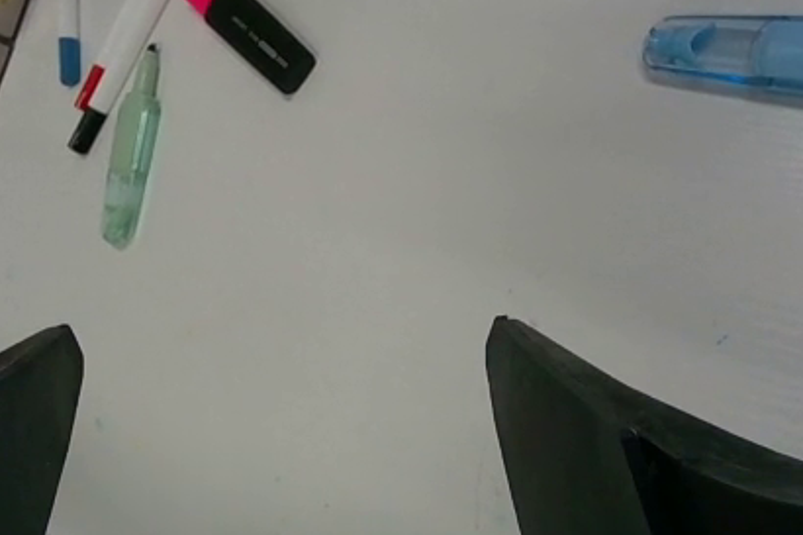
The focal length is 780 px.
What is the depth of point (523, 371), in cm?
12.4
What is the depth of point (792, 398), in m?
0.24
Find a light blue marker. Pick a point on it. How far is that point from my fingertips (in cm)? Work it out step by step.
Where the fingertips would meet: at (282, 339), depth ≈ 14.9 cm
Light blue marker: at (792, 61), depth ≈ 24.2 cm
Forward = object depth − fingertip depth = 24.2 − 14.9 = 9.3 cm
Right of the fingertips ≈ 15.8 cm
Down from the fingertips ≈ -7.5 cm
Distance = √(forward² + right² + down²) = √(9.3² + 15.8² + (-7.5)²) = 19.8 cm
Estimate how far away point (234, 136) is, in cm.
40.4
